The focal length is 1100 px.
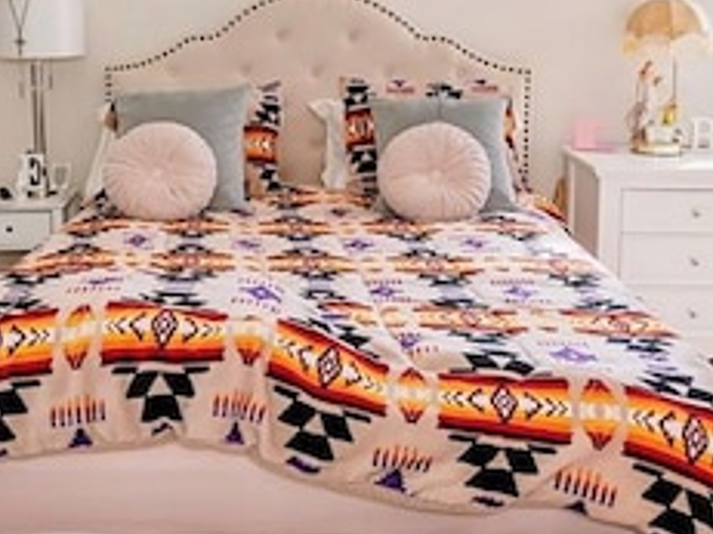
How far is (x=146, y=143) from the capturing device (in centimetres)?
346

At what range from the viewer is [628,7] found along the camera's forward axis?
4.23 m

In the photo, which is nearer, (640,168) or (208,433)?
(208,433)

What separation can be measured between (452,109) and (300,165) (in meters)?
0.67

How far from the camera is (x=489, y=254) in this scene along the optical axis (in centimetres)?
300

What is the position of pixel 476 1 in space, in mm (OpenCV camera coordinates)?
(466, -1031, 4186)

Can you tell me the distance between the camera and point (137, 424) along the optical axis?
6.31 ft

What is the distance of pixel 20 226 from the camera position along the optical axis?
3881 millimetres

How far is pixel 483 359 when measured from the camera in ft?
6.63

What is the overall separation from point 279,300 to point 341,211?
1340 millimetres

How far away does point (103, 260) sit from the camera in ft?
9.37

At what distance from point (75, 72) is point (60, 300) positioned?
2.31 m

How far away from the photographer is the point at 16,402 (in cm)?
191

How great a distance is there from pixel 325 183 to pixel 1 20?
1.30m

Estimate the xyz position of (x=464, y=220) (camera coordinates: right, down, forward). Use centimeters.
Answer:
(33, -15, 342)

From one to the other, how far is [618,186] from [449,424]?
2070 millimetres

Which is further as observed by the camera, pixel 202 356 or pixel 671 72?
pixel 671 72

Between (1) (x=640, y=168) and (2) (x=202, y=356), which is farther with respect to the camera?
(1) (x=640, y=168)

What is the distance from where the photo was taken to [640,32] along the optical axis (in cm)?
400

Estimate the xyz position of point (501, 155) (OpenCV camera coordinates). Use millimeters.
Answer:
(479, -375, 3656)

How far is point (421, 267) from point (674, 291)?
1.37m
